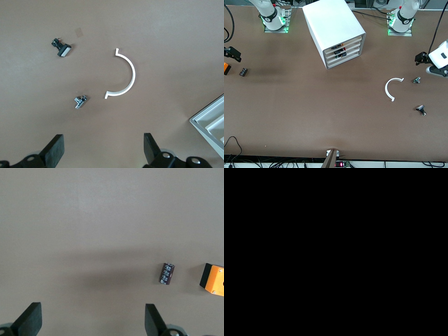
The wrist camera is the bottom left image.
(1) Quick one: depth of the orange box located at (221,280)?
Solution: Maybe 513 millimetres.
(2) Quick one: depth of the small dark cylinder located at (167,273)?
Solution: Maybe 539 millimetres.
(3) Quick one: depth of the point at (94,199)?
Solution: Maybe 515 millimetres.
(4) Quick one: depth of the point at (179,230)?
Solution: Maybe 543 millimetres.
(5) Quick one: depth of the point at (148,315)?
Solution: Maybe 143 millimetres.
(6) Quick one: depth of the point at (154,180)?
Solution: Maybe 513 millimetres.
